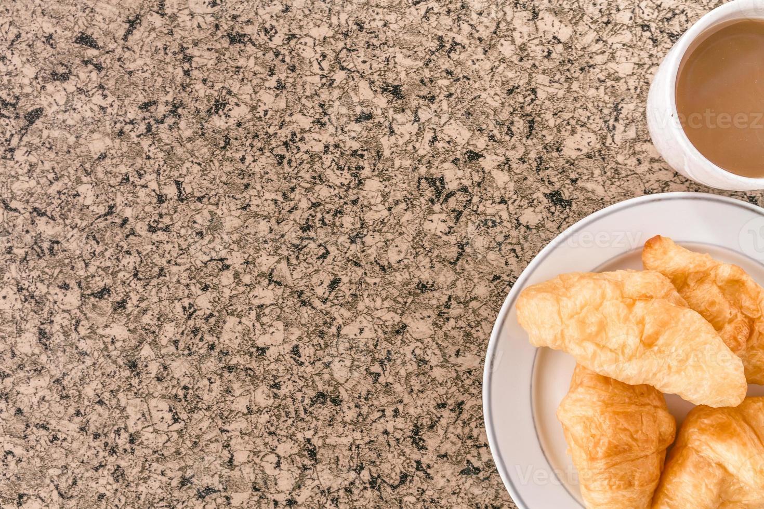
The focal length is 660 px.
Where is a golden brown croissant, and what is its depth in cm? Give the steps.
Location: (633, 334)
Endpoints: (523, 291), (743, 378)
Size in pixels = √((743 - 523)² + (378 - 291)²) = 237 px
Actual size ≈ 12.6 cm
Distance from the camera = focal length × actual size / size in pixels = 660 × 12.6 / 237 = 35.1 cm
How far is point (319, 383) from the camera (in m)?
0.423
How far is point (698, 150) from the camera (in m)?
0.357
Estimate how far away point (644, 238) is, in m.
0.380
